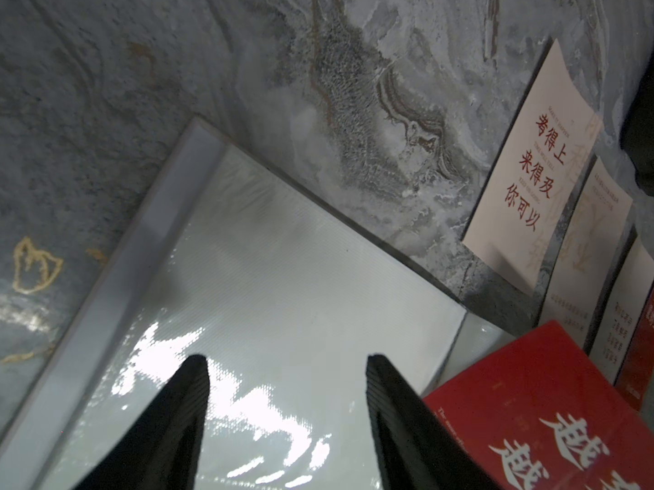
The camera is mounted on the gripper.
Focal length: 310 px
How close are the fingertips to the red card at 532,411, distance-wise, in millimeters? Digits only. 154
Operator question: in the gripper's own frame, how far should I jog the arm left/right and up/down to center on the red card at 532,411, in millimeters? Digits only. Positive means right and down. (+128, +78)
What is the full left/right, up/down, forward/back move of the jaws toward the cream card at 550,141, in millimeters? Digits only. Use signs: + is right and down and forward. (+189, -25, +154)
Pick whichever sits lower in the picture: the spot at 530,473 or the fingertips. the spot at 530,473
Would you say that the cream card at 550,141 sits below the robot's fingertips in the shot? no
